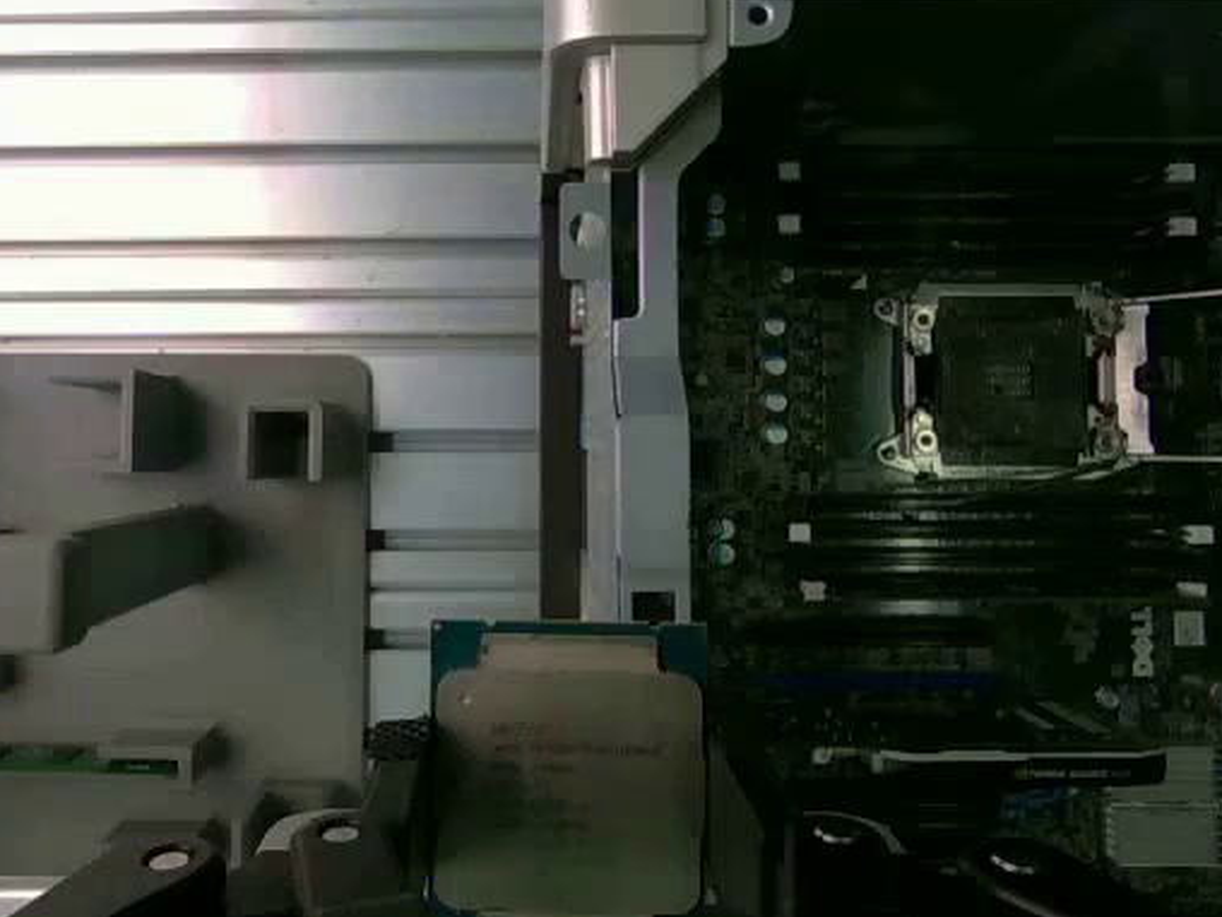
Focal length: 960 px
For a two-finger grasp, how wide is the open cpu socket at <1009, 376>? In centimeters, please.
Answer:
9.4
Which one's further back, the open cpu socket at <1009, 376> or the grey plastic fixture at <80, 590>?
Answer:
open cpu socket
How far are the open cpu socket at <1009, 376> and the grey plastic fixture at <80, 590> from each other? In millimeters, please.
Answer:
337
